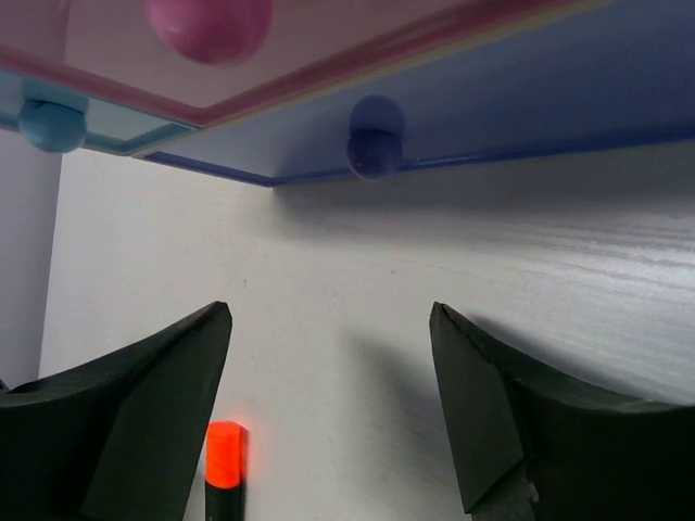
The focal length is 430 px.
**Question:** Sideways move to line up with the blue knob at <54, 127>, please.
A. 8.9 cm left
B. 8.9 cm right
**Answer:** A

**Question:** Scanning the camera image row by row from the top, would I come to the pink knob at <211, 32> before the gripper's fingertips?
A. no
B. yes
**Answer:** B

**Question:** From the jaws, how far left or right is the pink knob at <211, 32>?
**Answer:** 1.4 cm left

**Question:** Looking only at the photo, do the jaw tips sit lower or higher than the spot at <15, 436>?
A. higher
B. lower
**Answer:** A

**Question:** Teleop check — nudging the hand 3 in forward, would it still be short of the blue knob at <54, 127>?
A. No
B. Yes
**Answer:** A

